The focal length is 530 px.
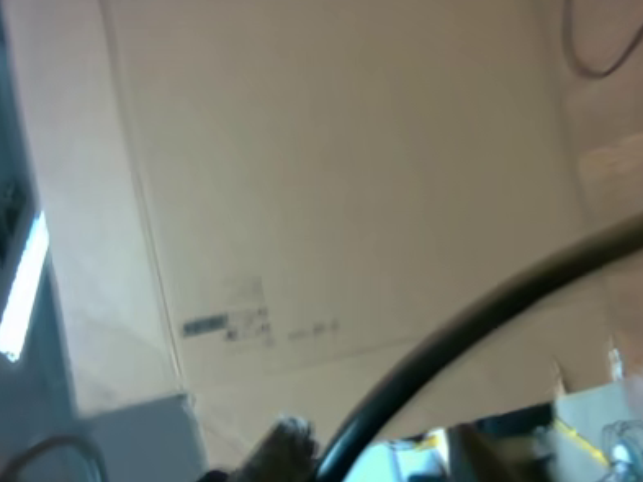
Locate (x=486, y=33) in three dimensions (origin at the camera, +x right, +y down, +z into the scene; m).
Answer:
(0.265, -0.332, 0.828)

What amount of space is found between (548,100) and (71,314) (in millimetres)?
803

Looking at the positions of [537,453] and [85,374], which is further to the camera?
[537,453]

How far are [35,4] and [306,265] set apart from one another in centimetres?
54.8

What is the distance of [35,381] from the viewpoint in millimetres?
3210

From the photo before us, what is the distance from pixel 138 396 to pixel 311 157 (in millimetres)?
440

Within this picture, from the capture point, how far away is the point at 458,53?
827mm

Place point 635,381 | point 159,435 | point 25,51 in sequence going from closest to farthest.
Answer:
point 635,381
point 25,51
point 159,435

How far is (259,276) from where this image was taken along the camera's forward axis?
82.2 centimetres

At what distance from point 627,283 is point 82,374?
81.2 centimetres

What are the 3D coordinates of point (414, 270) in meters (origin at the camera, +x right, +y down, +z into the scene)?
(0.148, 0.046, 0.822)

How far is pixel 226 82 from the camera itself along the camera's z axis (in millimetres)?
829

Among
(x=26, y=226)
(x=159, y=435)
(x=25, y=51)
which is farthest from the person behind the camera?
(x=159, y=435)

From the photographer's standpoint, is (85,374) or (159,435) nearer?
(85,374)

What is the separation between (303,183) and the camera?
32.46 inches

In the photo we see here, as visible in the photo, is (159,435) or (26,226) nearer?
(26,226)

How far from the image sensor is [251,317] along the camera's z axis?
82.1 cm

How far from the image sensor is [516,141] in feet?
2.698

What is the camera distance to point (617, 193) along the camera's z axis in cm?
71.1

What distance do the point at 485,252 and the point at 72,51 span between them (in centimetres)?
68.8

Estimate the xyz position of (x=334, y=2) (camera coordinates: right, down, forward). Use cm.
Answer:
(2.3, -36.9, 83.1)

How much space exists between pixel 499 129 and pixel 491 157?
0.047 meters

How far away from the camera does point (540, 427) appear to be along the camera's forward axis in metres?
3.930
